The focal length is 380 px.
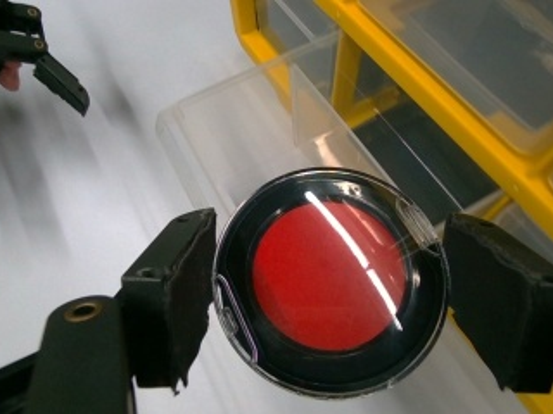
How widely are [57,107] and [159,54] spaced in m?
0.100

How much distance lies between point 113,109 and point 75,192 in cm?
8.1

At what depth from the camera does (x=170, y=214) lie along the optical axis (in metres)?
0.274

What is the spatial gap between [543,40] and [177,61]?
29.8cm

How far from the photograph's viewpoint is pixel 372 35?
181mm

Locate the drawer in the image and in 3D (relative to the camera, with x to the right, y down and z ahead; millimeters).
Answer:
(228,137), at (-38, -56, 302)

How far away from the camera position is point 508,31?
128mm

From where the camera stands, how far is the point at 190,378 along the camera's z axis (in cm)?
22.4

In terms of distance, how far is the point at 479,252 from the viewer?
3.04 inches

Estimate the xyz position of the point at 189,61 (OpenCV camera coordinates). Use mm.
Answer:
(-79, -133, 344)

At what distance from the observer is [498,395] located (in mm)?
211

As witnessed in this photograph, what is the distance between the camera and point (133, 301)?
0.208 ft

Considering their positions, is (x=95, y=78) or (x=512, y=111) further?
(x=95, y=78)

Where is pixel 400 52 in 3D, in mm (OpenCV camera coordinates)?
(59, -73, 175)

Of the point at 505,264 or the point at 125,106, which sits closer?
the point at 505,264

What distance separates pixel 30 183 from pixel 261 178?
0.177 m

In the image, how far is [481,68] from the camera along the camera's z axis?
0.143m

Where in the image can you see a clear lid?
[332, 280]

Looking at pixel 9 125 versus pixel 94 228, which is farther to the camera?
pixel 9 125
